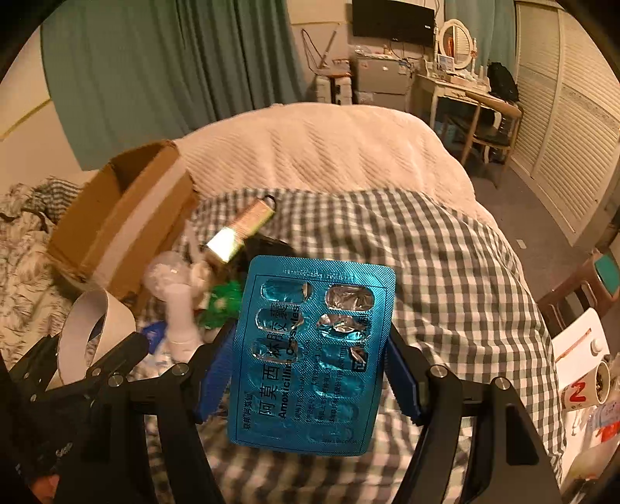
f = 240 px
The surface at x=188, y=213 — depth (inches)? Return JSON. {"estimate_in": 15.6}
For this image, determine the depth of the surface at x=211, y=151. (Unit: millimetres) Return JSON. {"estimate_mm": 441}
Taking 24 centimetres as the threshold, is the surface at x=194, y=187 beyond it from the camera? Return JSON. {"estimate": true}
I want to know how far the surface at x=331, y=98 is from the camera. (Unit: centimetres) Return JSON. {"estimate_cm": 149.3}
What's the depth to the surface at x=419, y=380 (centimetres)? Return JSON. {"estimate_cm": 6.7}
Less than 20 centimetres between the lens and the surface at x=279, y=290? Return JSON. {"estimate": true}
